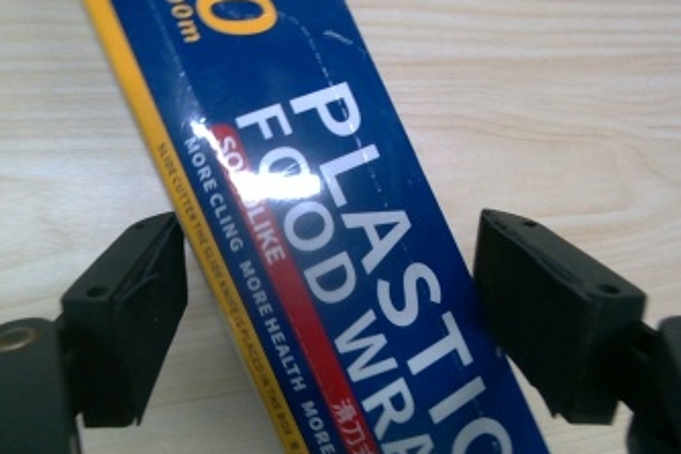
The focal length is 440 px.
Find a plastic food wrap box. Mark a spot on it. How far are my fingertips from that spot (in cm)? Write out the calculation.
Where the fingertips would meet: pixel (325, 241), depth ≈ 11.4 cm
Plastic food wrap box: pixel (319, 235), depth ≈ 9.0 cm
Forward = object depth − fingertip depth = 9.0 − 11.4 = -2.4 cm
Right of the fingertips ≈ -0.3 cm
Down from the fingertips ≈ -0.3 cm
Total distance = √(forward² + right² + down²) = √((-2.4)² + (-0.3)² + (-0.3)²) = 2.4 cm
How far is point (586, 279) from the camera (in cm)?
6.9
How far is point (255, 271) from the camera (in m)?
0.09
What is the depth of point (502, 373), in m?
0.09
